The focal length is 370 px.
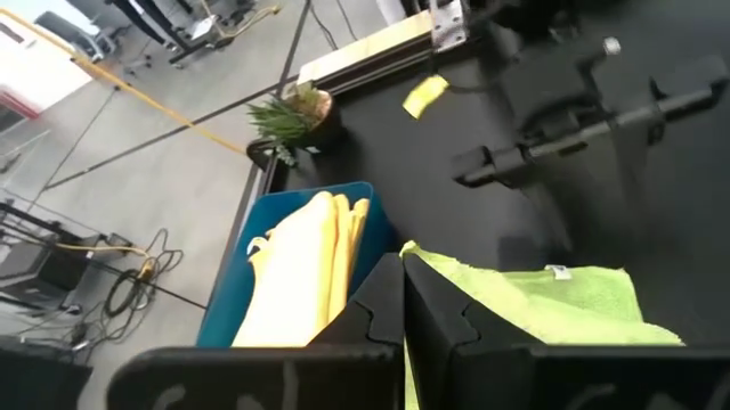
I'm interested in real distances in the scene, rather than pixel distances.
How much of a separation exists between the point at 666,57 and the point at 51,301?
315.5cm

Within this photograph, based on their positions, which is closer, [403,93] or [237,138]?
[403,93]

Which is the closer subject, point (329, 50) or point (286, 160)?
point (286, 160)

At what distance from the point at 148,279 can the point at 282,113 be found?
7.137 feet

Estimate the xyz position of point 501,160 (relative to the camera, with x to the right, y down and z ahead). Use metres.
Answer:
(0.106, -0.039, 0.292)

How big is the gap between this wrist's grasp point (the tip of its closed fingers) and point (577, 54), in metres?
0.207

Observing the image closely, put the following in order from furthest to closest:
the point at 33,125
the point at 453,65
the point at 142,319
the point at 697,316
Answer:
1. the point at 33,125
2. the point at 142,319
3. the point at 453,65
4. the point at 697,316

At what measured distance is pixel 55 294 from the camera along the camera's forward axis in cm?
230.0

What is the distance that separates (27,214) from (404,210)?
3201 mm

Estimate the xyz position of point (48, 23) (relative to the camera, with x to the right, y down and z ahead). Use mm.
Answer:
(-3903, -2271, 4469)

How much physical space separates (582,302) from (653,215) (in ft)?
0.336

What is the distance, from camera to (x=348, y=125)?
1.968 ft

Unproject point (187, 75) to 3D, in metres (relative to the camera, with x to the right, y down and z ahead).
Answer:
(-1.942, -1.437, 3.949)

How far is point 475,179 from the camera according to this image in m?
0.304

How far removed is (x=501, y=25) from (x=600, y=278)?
0.720ft

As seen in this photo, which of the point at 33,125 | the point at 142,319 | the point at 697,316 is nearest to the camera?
the point at 697,316

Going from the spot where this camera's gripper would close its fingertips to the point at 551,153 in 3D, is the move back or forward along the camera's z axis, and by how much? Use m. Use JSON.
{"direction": "forward", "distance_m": 0.170}

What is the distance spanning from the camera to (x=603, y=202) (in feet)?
1.126

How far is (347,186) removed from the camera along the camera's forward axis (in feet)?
1.390

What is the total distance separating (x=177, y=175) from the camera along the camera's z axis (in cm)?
279.8

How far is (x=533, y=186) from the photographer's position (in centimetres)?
29.4

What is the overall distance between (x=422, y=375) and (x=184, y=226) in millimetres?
2581

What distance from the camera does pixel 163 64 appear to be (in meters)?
4.598

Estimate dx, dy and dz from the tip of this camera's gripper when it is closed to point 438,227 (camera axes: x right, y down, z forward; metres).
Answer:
(0.070, 0.002, 0.307)

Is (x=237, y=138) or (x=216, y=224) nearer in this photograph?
(x=216, y=224)

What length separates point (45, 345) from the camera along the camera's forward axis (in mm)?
1992

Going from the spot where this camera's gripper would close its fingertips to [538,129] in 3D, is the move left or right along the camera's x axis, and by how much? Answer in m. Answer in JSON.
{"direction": "right", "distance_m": 0.116}
